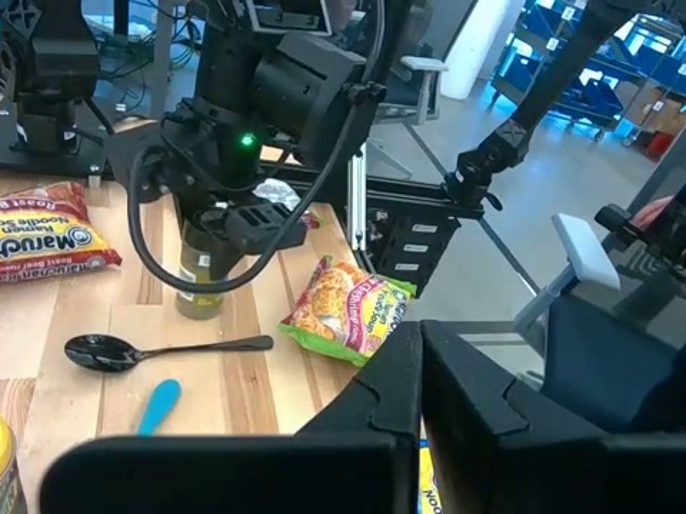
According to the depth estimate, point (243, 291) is 508 mm from the camera.
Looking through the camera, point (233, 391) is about 409 mm away.
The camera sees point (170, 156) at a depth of 337 mm.
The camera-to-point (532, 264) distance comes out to 2542 mm.
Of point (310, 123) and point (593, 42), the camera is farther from point (593, 42).
